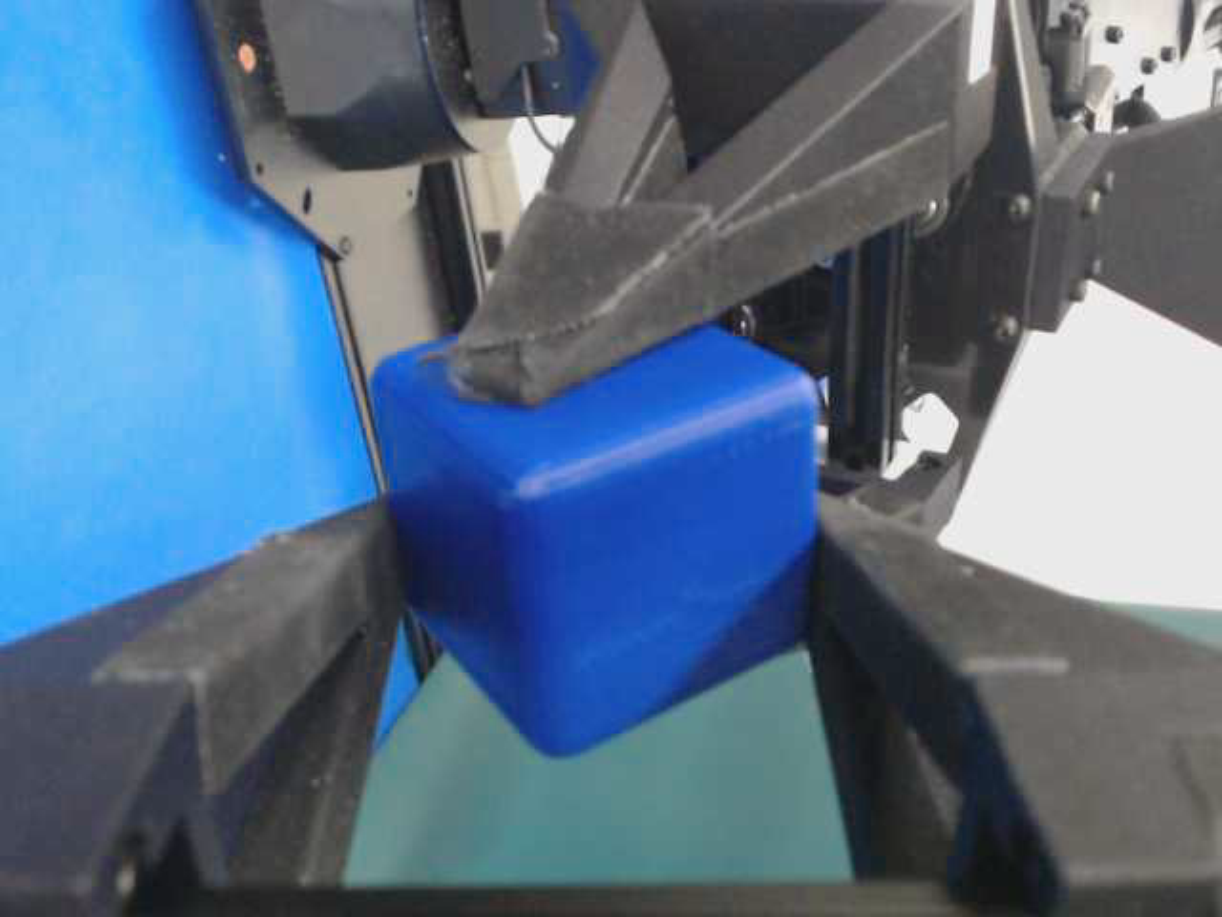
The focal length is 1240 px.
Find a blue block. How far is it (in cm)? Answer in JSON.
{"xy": [608, 539], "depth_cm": 12.6}
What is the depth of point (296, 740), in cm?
12.6
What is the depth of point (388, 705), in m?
0.695
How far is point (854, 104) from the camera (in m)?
0.152
